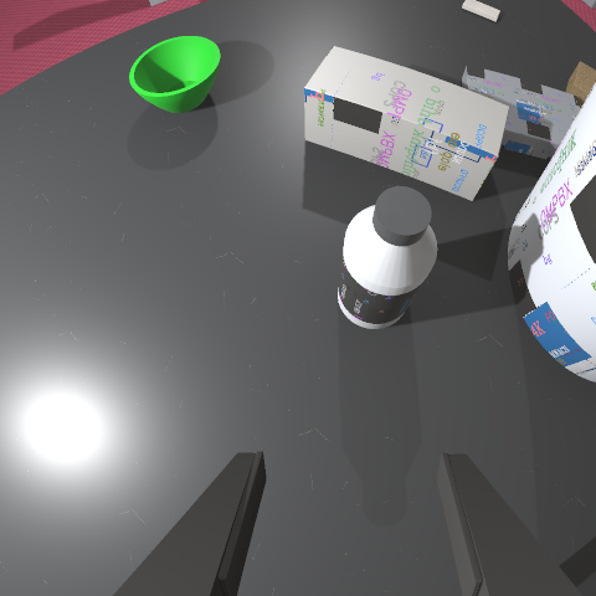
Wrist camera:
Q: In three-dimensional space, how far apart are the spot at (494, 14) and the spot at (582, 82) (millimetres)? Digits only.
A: 169
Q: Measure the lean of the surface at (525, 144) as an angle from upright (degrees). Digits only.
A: 0
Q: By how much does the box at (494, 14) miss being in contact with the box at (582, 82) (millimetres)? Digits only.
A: 128
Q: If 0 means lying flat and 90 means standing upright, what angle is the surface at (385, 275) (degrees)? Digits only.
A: 59
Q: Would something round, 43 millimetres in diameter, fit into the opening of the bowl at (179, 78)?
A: Yep.
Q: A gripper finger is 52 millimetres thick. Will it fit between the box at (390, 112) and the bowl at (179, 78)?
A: Yep.
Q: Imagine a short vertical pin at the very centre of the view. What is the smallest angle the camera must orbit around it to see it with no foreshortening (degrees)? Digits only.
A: 71
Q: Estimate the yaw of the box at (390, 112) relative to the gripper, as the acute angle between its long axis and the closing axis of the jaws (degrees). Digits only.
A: 21
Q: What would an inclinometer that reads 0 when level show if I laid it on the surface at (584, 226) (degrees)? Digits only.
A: 86
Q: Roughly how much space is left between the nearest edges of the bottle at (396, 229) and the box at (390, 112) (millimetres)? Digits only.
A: 92
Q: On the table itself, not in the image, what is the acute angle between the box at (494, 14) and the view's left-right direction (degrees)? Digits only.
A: 28
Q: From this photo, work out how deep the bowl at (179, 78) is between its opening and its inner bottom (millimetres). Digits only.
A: 45
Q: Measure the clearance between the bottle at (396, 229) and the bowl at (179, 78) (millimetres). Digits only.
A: 215
